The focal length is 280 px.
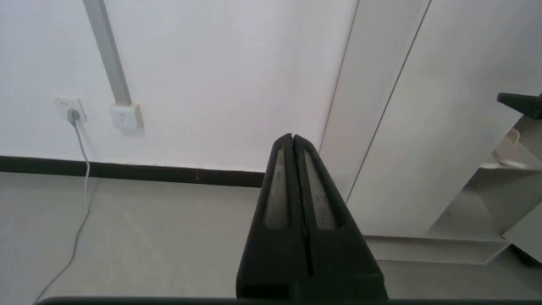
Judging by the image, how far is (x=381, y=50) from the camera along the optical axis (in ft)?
1.428

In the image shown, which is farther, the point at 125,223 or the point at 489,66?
the point at 125,223

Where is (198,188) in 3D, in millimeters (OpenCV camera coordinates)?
(-223, 104, 866)

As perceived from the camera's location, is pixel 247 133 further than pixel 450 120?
Yes

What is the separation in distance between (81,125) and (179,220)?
37.0cm

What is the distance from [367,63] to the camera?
1.610 feet

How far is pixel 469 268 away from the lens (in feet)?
2.584

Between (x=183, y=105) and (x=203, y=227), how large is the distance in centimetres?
34.2

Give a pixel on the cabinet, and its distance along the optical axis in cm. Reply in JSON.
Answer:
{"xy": [423, 127], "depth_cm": 45.4}

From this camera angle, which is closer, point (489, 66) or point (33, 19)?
point (489, 66)

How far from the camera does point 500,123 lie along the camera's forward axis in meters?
0.454

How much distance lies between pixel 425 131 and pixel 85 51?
72.4 cm

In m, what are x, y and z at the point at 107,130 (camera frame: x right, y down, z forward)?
(-0.444, -0.068, 0.753)

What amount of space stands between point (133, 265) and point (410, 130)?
0.706 meters

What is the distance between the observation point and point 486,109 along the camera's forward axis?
1.426 ft

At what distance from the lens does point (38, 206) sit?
2.565 feet

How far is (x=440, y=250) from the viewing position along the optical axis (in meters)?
0.799

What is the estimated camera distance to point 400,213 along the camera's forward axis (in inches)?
24.39
